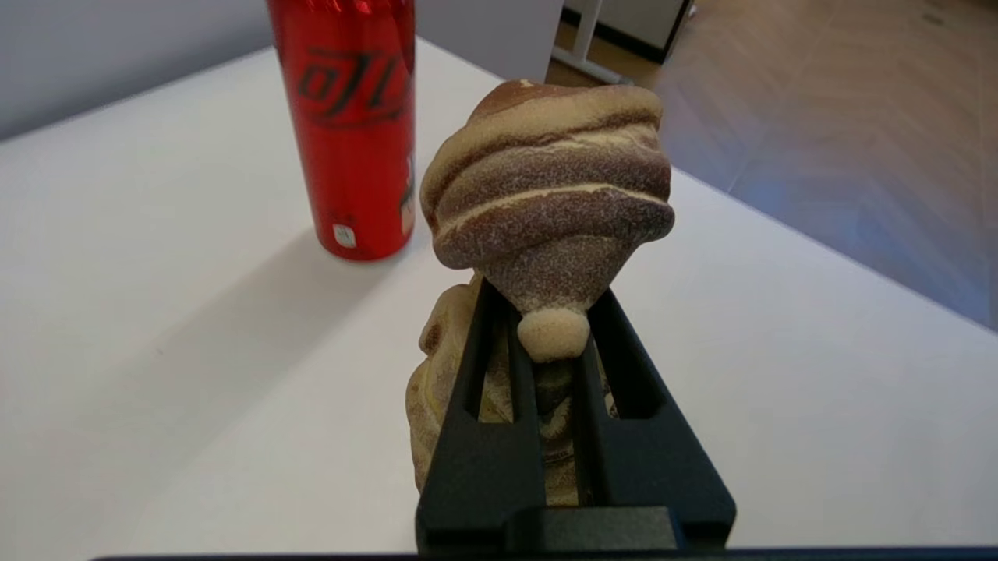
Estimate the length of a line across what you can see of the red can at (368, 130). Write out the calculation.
Real span ≈ 5.2 cm
Endpoints: (294, 132), (414, 130)
Apparent span = √((414 − 294)² + (132 − 130)²) = 120 px
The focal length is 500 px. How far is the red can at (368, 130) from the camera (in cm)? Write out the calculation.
Depth = focal length × real span ÷ apparent span = 500 × 5.2 ÷ 120 = 21.7 cm
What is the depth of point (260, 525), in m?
0.19
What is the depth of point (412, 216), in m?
0.28
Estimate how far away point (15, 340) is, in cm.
22.3
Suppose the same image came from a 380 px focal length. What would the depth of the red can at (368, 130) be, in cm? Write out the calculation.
Depth = focal length × real span ÷ apparent span = 380 × 5.2 ÷ 120 = 16.5 cm
